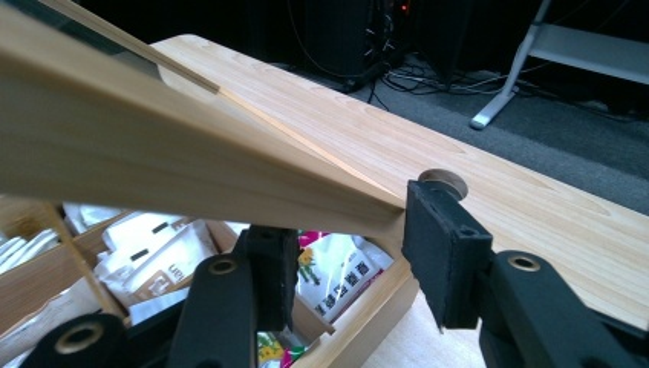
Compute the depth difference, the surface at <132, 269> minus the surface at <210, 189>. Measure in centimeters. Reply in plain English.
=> The surface at <132, 269> sits 13.7cm further back.
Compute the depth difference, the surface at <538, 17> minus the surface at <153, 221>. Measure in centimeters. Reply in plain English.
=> The surface at <538, 17> sits 126.5cm further back.
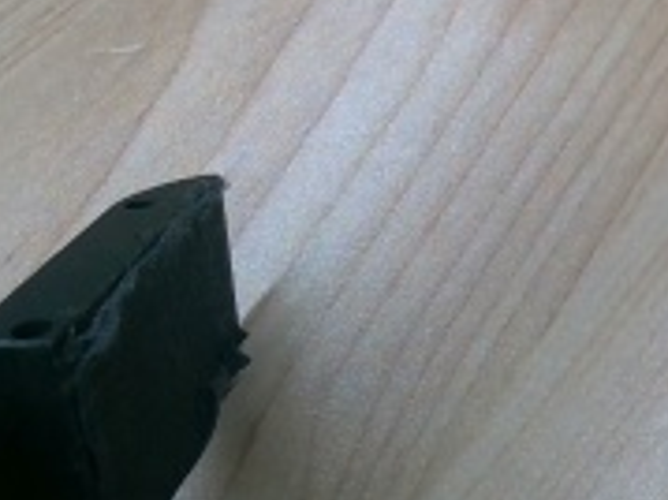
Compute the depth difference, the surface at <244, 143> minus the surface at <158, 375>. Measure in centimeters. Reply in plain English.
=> The surface at <244, 143> sits 4.1cm further back.
